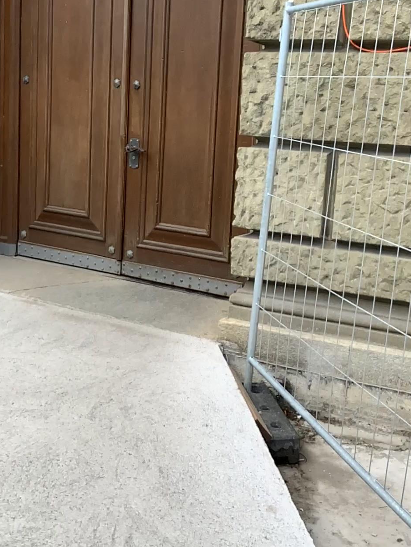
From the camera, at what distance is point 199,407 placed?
323 cm

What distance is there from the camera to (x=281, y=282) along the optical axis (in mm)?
3813

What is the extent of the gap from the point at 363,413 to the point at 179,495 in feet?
4.82

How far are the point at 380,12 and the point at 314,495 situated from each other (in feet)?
7.37

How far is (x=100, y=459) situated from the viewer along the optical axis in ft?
9.02

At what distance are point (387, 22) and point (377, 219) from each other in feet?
3.16

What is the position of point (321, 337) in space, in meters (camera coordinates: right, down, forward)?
(0.62, 0.34, 3.76)

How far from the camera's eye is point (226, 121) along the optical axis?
4705 millimetres

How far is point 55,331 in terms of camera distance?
410 cm

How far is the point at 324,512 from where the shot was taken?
291cm

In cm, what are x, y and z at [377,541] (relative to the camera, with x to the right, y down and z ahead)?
(65, 101, 270)

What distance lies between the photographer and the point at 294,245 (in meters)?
3.74

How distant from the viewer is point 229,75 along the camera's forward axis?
4633 millimetres

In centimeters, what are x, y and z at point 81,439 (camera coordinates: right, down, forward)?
(-50, 67, 289)

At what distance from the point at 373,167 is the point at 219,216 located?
4.98 ft

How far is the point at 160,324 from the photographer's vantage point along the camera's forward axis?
4236 mm
